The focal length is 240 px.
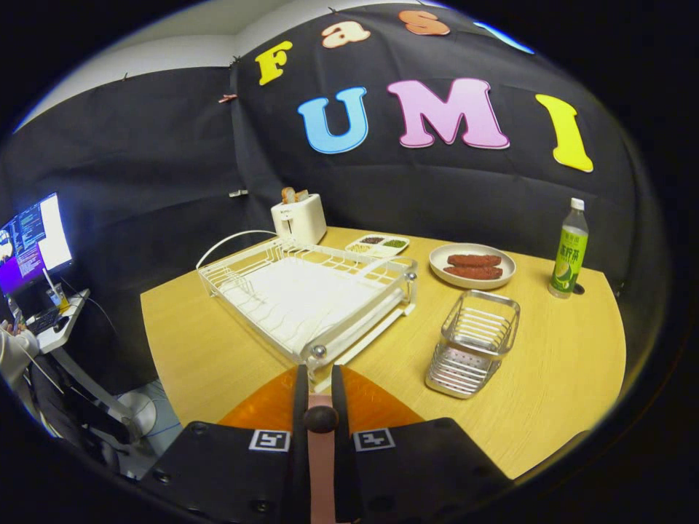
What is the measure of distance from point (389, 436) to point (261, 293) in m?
0.445

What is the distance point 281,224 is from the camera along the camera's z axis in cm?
65.4

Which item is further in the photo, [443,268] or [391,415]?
[443,268]

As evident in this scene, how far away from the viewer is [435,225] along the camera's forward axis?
2.329 ft

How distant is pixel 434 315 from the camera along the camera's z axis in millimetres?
354

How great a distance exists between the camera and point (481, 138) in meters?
0.508

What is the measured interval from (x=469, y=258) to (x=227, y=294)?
1.768 feet

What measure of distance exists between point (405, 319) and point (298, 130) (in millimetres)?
874

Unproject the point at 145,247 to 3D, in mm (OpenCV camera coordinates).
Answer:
(-855, -83, 738)

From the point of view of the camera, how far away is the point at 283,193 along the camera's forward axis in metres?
0.685

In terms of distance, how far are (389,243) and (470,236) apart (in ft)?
0.875

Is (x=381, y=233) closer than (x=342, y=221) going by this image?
Yes

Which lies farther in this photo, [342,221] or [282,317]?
[342,221]

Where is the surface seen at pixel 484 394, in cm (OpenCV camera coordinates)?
(16.3, 17.0, 20.0)

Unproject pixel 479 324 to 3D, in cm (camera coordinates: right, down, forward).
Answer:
(19.9, 10.3, 31.0)

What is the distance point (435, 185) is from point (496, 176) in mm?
198

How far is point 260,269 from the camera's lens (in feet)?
1.884

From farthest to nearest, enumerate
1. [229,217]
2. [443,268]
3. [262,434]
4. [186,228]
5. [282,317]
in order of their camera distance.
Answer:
[229,217] → [186,228] → [443,268] → [282,317] → [262,434]

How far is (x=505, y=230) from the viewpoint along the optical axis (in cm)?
58.9

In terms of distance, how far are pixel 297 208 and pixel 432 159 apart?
0.433 metres

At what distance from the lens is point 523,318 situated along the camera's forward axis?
30.2 centimetres

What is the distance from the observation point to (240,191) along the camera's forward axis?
3.275 ft

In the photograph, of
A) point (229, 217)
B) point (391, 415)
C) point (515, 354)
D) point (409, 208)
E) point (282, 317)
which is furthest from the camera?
point (229, 217)
